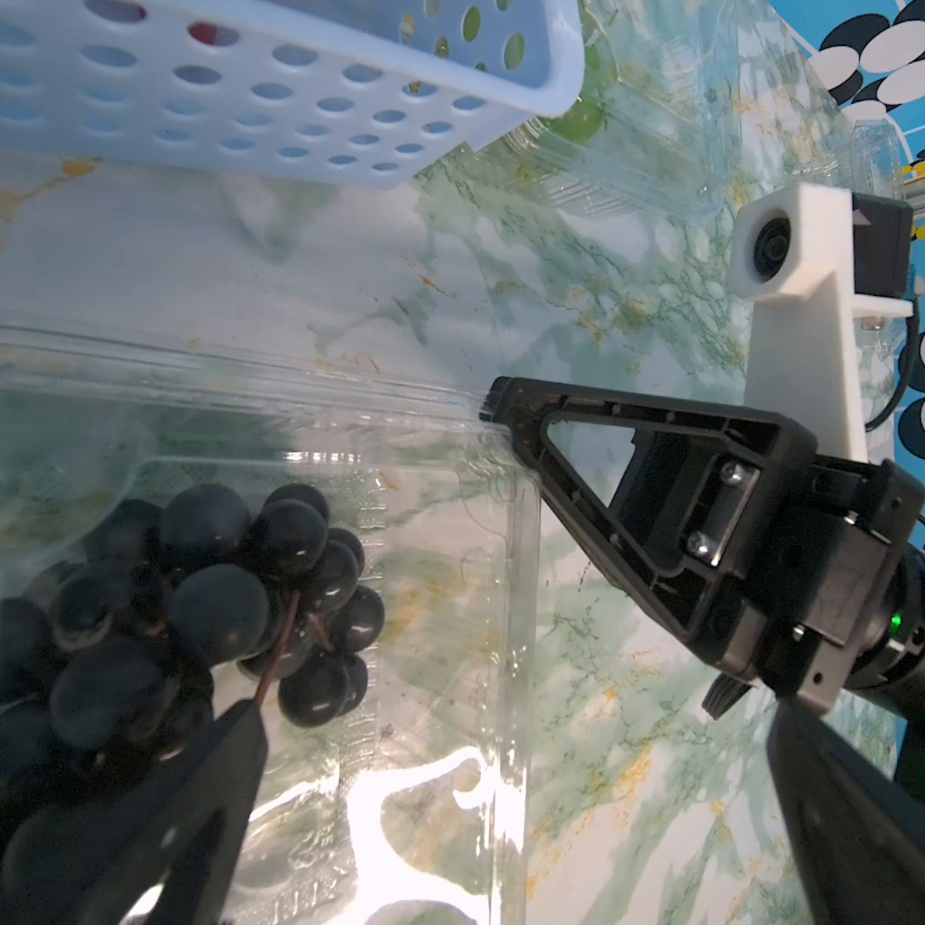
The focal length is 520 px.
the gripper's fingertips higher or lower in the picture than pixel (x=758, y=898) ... Higher.
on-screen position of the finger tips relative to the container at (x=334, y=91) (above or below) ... Below.
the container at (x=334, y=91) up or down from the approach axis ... Up.
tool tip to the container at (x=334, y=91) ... 5 in.
